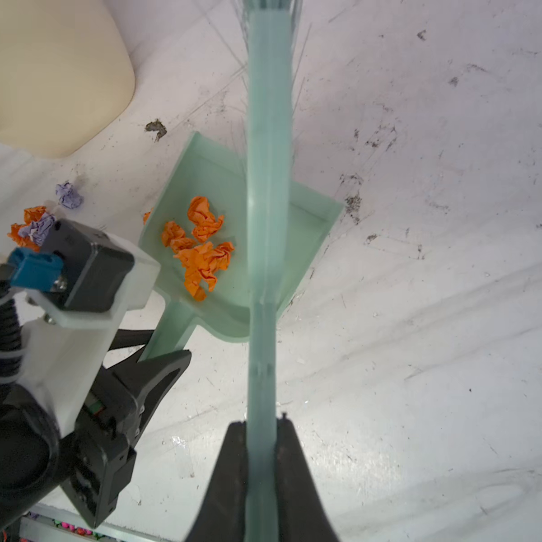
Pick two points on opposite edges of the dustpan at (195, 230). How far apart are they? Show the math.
Actual size: about 15.1 cm
Endpoints: (192, 134), (198, 324)
Size in pixels = sqrt((198 - 192)^2 + (324 - 134)^2) = 190 px
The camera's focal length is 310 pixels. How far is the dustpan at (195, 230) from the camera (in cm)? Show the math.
Distance from the camera = focal length * actual size / size in pixels = 310 * 15.1 / 190 = 24.6 cm
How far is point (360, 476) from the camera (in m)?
0.274
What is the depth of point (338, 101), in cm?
31.6
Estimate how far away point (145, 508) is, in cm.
33.0
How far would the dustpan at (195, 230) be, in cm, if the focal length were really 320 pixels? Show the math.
Distance from the camera = focal length * actual size / size in pixels = 320 * 15.1 / 190 = 25.4 cm
